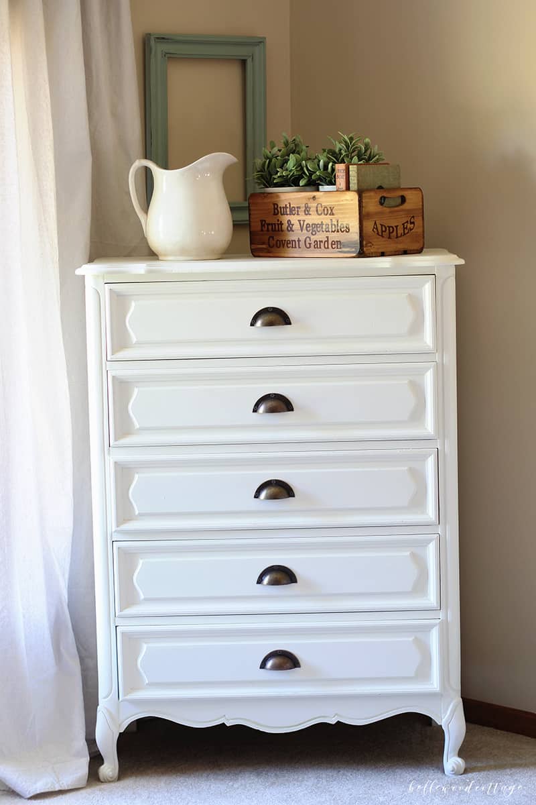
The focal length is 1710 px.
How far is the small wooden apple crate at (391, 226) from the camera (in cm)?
394.3
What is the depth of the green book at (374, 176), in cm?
394.3
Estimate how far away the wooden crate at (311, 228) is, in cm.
398.5
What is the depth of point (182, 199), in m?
4.007
